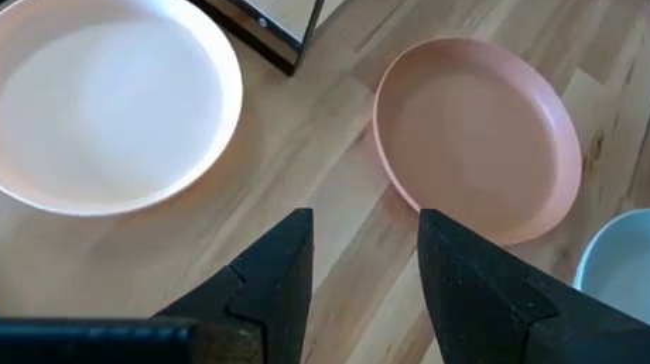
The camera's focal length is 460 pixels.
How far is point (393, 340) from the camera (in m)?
0.32
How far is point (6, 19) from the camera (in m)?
0.33
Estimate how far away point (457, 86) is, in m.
0.42
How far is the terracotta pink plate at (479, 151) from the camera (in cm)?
39.5
